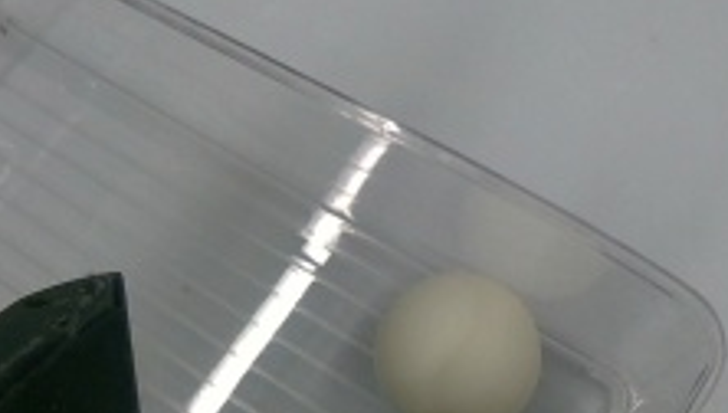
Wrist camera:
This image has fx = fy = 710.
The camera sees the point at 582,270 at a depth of 8.1 inches.
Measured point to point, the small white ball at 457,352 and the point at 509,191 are 2.5 inches apart.
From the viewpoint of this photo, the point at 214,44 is 10.0 inches away.
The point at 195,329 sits 8.5 inches from the camera.
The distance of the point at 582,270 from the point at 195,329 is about 4.6 inches.
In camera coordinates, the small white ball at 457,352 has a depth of 6.8 inches.
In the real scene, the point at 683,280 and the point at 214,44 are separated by 6.7 inches, point to point.
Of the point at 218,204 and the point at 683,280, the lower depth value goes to the point at 683,280.
